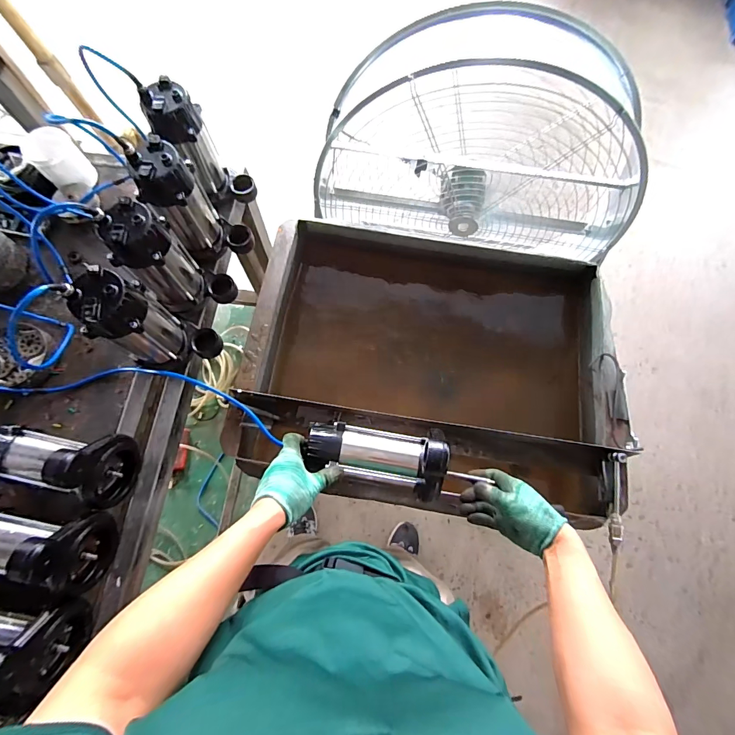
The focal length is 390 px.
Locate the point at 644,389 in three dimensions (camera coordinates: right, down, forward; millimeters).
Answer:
(1143, 90, 1607)

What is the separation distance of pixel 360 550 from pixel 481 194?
3.019ft

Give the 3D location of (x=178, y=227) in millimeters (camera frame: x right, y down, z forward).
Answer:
(-371, -275, 765)

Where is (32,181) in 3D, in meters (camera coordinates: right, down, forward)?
(-0.736, -0.409, 0.856)

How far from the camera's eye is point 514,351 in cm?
98.3

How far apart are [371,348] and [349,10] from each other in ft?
7.03

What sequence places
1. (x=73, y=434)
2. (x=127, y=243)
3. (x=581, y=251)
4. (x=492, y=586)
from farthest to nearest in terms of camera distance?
(x=492, y=586), (x=581, y=251), (x=73, y=434), (x=127, y=243)

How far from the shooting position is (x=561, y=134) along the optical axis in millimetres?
909

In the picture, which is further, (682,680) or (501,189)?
(682,680)

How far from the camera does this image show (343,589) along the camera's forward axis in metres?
0.44

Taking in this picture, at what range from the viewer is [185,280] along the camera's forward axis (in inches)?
29.82

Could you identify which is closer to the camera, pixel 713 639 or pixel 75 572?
pixel 75 572

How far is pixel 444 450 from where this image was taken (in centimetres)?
57.6

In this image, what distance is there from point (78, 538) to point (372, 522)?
1.03m

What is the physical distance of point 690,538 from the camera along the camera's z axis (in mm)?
1435

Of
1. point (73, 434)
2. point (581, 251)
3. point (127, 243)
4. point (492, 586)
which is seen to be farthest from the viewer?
point (492, 586)

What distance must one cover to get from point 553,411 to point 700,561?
1074 millimetres

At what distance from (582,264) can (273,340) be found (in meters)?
0.72

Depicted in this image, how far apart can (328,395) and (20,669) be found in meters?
0.68

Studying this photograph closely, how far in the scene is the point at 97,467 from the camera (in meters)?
0.62

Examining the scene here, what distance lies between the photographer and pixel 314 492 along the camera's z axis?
0.58 meters

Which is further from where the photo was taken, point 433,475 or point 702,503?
point 702,503

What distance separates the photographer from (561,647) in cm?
46.9
